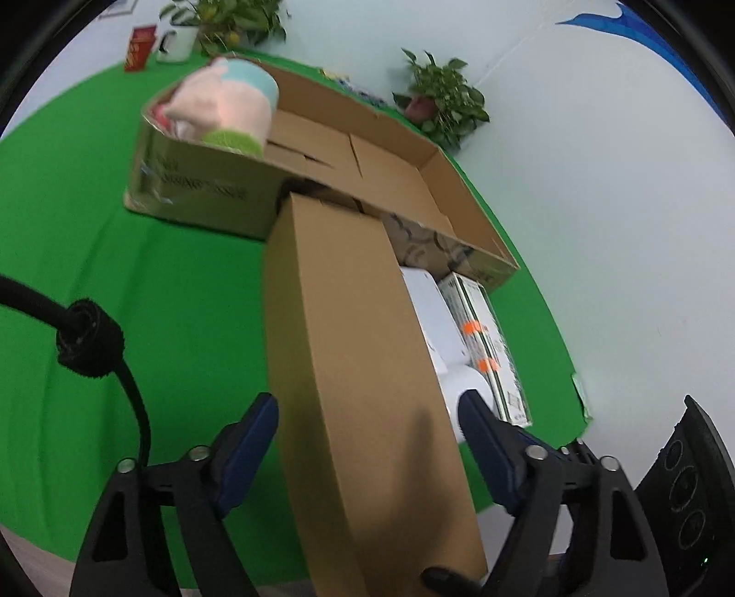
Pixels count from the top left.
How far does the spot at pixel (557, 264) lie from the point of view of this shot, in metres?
about 0.66 metres
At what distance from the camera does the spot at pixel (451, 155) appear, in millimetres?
about 1064 millimetres
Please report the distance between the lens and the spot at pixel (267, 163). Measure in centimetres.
about 16 centimetres
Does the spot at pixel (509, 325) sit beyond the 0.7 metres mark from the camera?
no
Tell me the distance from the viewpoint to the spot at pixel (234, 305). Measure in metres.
about 0.18 metres
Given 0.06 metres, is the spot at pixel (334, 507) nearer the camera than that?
no
